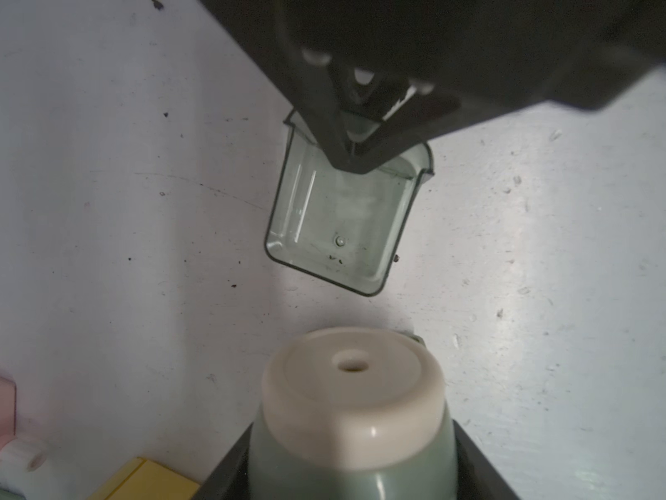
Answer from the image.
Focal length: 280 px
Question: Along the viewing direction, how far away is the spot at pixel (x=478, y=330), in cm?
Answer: 13 cm

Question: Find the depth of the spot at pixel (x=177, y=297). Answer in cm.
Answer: 15 cm

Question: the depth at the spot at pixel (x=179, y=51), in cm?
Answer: 14 cm

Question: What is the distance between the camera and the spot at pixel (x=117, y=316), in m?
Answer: 0.16 m

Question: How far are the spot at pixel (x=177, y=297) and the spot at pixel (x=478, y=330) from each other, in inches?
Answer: 6 in

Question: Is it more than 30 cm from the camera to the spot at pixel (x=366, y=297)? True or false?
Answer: false

